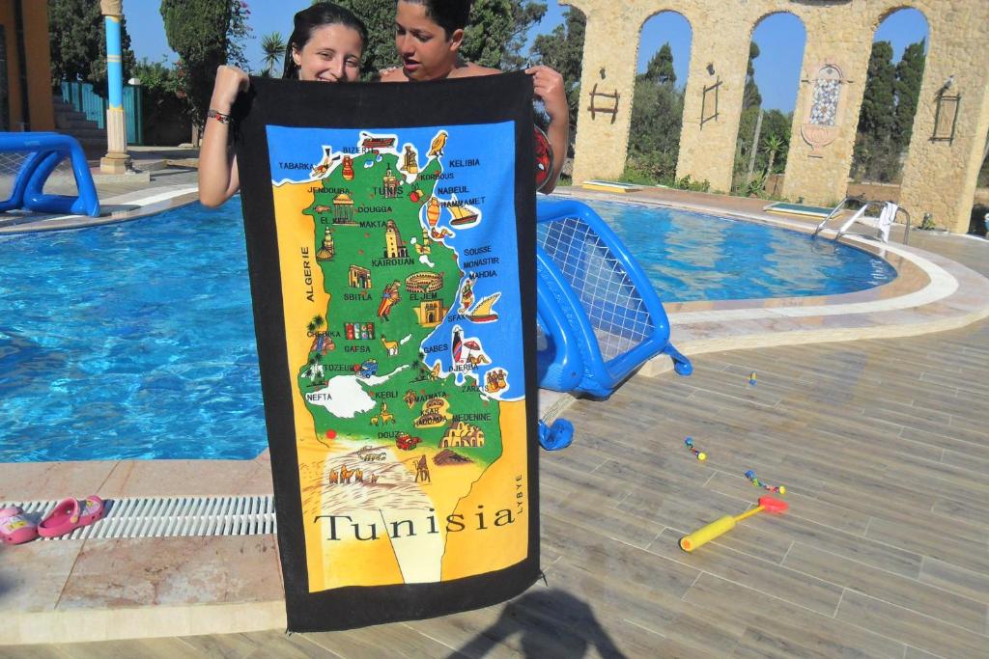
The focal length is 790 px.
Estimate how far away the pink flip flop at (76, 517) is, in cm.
251.0
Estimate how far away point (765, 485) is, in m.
3.314
